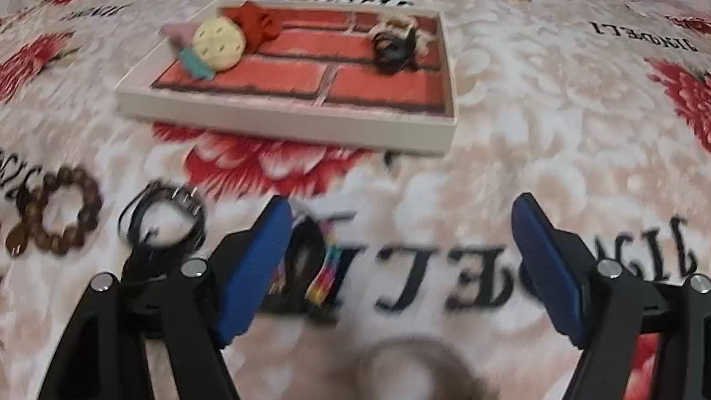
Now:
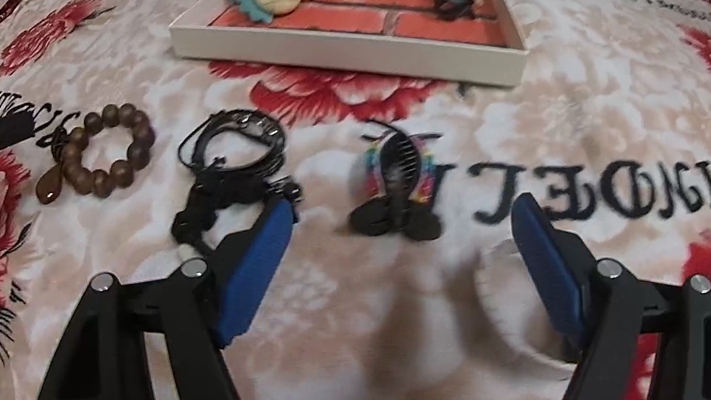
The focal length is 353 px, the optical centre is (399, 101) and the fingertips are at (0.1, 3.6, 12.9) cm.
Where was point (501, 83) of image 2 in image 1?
[431, 150]
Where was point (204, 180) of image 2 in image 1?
[136, 255]
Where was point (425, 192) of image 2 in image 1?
[322, 285]
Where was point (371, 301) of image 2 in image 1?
[271, 378]
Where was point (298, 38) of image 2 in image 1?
[226, 107]
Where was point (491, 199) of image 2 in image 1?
[396, 286]
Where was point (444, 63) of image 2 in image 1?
[368, 133]
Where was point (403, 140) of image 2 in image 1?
[311, 225]
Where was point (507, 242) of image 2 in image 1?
[403, 334]
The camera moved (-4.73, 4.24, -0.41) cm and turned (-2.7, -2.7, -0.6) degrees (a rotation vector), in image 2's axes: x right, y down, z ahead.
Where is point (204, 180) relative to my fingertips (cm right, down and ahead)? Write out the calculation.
In image 1: (136, 255)
Lens distortion: too large to triangulate
Depth ≈ 17.9 cm
Right of the camera ≈ -11.4 cm
Down from the camera ≈ 4.6 cm
From the fingertips = (right, down, depth) - fingertips = (-11.4, 4.6, 17.9) - (0.1, 3.6, 12.9) = (-11.5, 1.0, 5.0) cm
Between the fingers? no
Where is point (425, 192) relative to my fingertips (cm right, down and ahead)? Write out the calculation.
In image 1: (322, 285)
Lens distortion: too large to triangulate
Depth ≈ 18.3 cm
Right of the camera ≈ 1.4 cm
Down from the camera ≈ 4.9 cm
From the fingertips = (right, down, depth) - fingertips = (1.4, 4.9, 18.3) - (0.1, 3.6, 12.9) = (1.3, 1.3, 5.4) cm
Between the fingers? no
